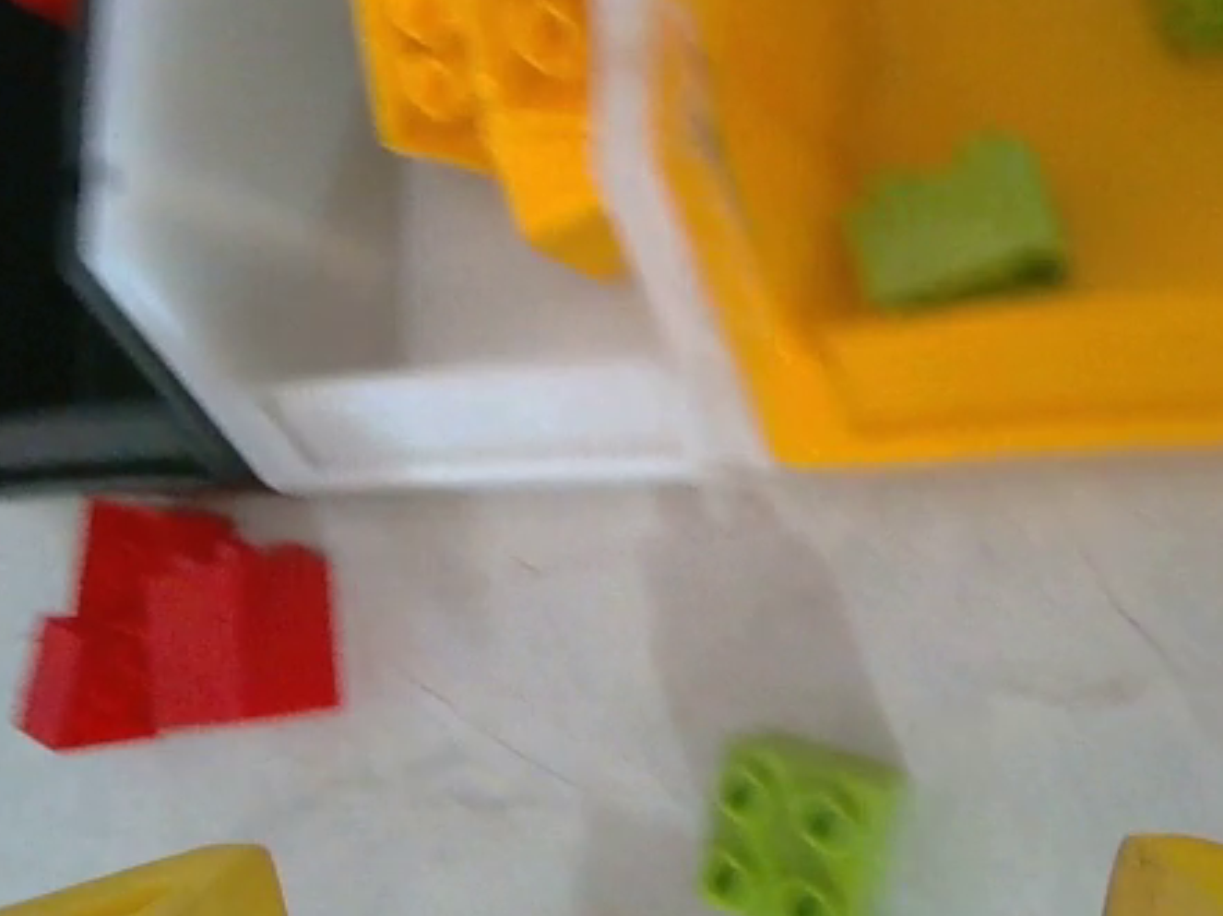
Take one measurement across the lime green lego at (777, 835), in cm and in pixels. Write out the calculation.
True span ≈ 3.2 cm
Edge pixels: (712, 819), (884, 862)
Span in pixels = √((884 − 712)² + (862 − 819)²) = 177 px
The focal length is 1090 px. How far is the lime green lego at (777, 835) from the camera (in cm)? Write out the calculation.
Depth = focal length × true span ÷ span in pixels = 1090 × 3.2 ÷ 177 = 19.7 cm
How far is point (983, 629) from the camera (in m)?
0.204
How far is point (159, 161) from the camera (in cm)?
20.8
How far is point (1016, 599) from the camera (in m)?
0.202
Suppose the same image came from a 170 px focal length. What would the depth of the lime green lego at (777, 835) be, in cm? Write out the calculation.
Depth = focal length × true span ÷ span in pixels = 170 × 3.2 ÷ 177 = 3.1 cm
